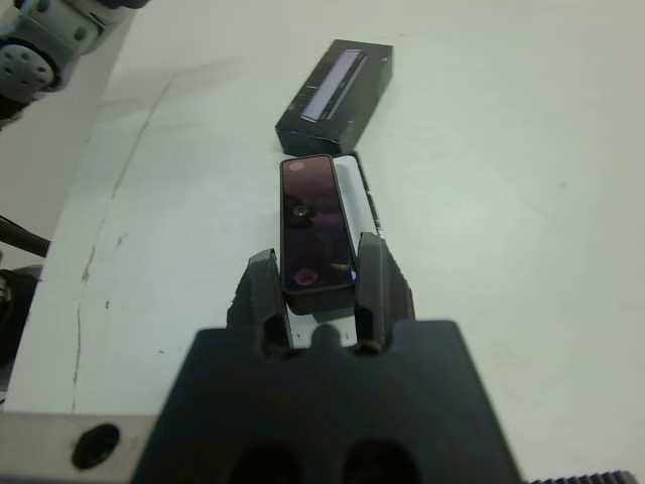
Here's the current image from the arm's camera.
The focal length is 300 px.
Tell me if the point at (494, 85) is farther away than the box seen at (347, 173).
yes
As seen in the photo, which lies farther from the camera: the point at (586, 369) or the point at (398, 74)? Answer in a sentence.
Depth comparison of the point at (586, 369) and the point at (398, 74): the farther is the point at (398, 74).
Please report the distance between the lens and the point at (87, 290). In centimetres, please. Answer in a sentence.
Measured from the camera, the point at (87, 290) is 21.2 cm away.
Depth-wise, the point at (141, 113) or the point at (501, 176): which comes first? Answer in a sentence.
Of the two, the point at (141, 113) and the point at (501, 176), the one nearest the camera is the point at (501, 176).
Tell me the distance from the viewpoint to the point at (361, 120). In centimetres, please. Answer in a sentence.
Measured from the camera, the point at (361, 120) is 22.9 cm away.
